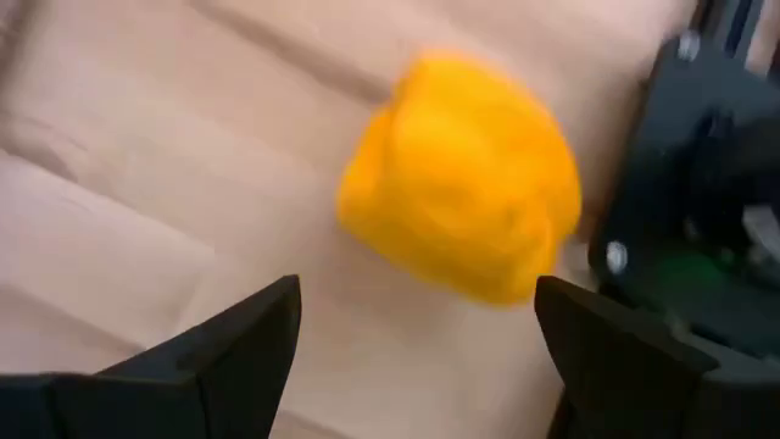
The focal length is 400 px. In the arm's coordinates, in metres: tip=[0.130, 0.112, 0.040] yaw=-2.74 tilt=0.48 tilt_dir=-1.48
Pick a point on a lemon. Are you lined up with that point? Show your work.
Lemon: at (461, 228)
Spot straight below the gripper: (390, 277)
Error right in the image ≈ 0.009 m
Error up in the image ≈ 0.016 m
Image right, in the arm's axes = (cos(yaw), sin(yaw)) = (cos(-2.74), sin(-2.74)) = (-0.920, -0.391)
Image up, in the arm's axes = (-sin(yaw), cos(yaw)) = (0.391, -0.920)
Move = error right × image right + error up × image up = 0.009 × (-0.920, -0.391) + 0.016 × (0.391, -0.920) = (-0.002, -0.018) m
Goal = tip + move = (0.130, 0.112) + (-0.002, -0.018) = (0.128, 0.094) m
Distance to move = √((-0.002)² + (-0.018)²) = 0.018 m
Lined up (within 0.02 m)? 0.018 < 0.02, so yes
